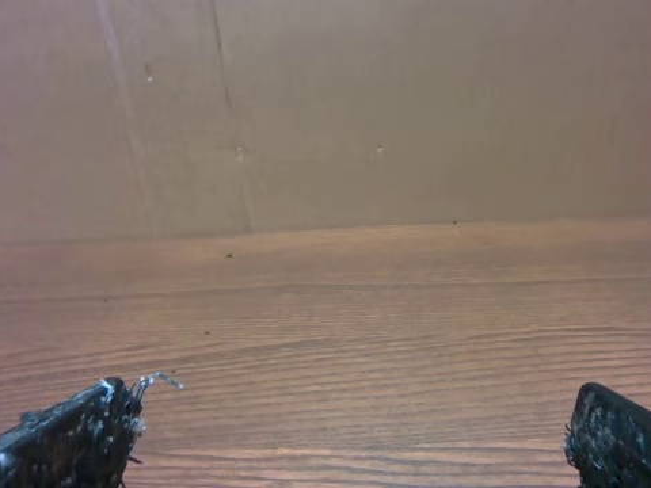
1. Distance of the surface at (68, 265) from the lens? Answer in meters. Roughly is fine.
About 0.62 m from the camera.
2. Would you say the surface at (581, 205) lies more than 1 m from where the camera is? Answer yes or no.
No
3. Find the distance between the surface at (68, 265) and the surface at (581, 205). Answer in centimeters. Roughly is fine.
My estimate is 71 cm.
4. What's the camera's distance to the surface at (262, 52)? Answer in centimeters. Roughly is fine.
Estimated at 56 cm.
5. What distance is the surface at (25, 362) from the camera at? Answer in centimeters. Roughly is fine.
Looks like 43 cm.
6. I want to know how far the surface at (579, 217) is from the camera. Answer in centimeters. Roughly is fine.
60 cm.
